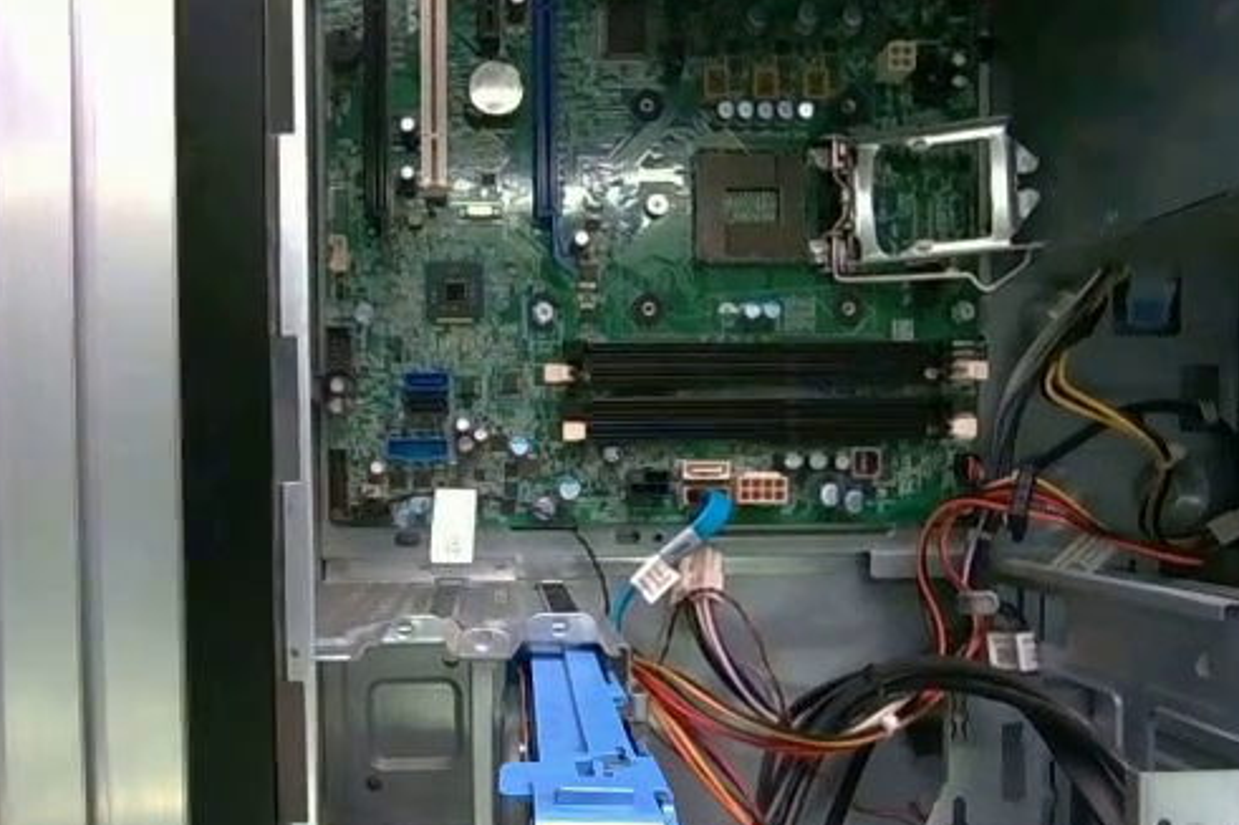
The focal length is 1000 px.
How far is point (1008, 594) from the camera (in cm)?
35.2
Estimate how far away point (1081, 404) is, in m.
0.337
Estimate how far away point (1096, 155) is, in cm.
31.3
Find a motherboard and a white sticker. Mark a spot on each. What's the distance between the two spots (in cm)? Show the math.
Motherboard: pixel (594, 76), depth: about 36.8 cm
White sticker: pixel (452, 531), depth: about 31.3 cm
Gap across the image: about 17.3 cm
Depth gap = 36.8 - 31.3 = 5.5 cm
Straight-line distance = sqrt(gap across the image^2 + depth gap^2) = sqrt(17.3^2 + 5.5^2) = 18.2 cm
